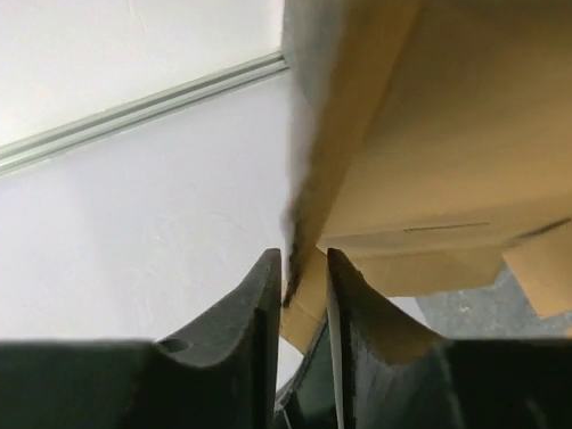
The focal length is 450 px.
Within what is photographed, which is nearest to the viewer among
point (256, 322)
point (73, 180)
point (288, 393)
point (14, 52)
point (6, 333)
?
point (256, 322)

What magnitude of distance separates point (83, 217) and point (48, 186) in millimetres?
79

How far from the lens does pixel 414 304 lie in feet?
2.020

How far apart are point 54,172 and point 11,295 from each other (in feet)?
0.643

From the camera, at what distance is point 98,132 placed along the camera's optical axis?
73.2cm

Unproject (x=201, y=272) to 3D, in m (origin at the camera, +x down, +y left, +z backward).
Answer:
(0.089, 0.130, -0.697)

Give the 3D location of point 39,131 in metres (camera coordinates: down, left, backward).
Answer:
(-0.131, 0.387, -0.715)

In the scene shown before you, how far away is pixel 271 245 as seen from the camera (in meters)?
0.717

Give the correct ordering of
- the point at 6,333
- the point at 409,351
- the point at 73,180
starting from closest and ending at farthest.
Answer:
the point at 409,351
the point at 6,333
the point at 73,180

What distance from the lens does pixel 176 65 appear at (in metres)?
0.705

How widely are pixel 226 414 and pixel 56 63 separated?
65.6 cm

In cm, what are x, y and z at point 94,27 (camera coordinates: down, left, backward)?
(-23.8, 24.4, -57.2)

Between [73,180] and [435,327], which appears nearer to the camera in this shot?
[435,327]

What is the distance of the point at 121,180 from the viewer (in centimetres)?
72.9

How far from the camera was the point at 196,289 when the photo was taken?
0.690 meters

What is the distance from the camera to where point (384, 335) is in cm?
8.1

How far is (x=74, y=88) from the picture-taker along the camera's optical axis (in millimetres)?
659

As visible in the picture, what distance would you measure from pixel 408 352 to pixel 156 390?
4.3 cm

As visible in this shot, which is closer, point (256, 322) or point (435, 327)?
point (256, 322)

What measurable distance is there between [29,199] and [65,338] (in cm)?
22.5

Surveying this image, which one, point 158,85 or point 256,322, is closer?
point 256,322

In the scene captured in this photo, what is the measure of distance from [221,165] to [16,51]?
0.318m

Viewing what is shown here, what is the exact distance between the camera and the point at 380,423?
0.207ft
